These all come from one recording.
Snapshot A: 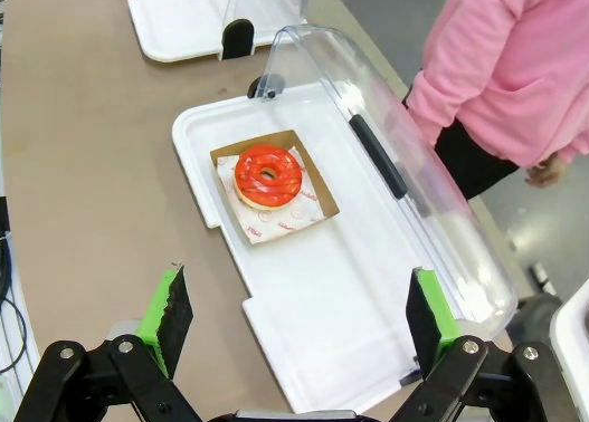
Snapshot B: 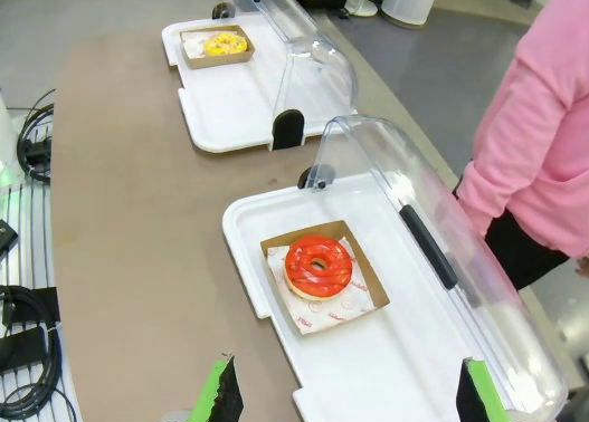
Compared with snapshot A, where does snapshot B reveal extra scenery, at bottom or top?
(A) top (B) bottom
A
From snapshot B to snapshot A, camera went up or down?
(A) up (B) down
B
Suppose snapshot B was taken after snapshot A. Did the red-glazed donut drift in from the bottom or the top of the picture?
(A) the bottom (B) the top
B
